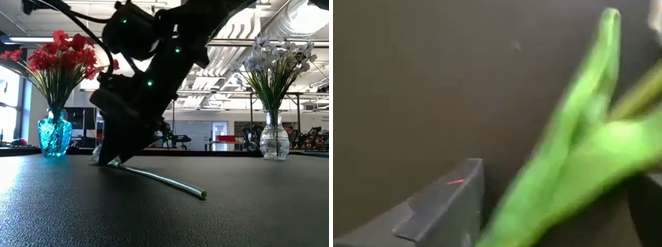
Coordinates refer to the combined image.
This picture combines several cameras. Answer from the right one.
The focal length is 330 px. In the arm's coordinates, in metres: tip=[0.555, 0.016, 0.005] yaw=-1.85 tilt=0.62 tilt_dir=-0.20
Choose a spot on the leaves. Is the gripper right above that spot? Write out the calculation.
Leaves: at (531, 207)
Spot straight below the gripper: (559, 171)
Gap right in the picture ≈ -0.008 m
Gap up in the picture ≈ -0.012 m
Picture right, in the arm's axes = (cos(yaw), sin(yaw)) = (cos(-1.85), sin(-1.85)) = (-0.276, -0.961)
Picture up, in the arm's axes = (-sin(yaw), cos(yaw)) = (0.961, -0.276)
Move = gap right × picture right + gap up × picture up = -0.008 × (-0.276, -0.961) + (-0.012) × (0.961, -0.276) = (-0.009, 0.011) m
Goal = tip + move = (0.555, 0.016) + (-0.009, 0.011) = (0.546, 0.027) m
Distance to move = √((-0.009)² + 0.011²) = 0.014 m
Lined up (within 0.02 m)? 0.014 < 0.02, so yes
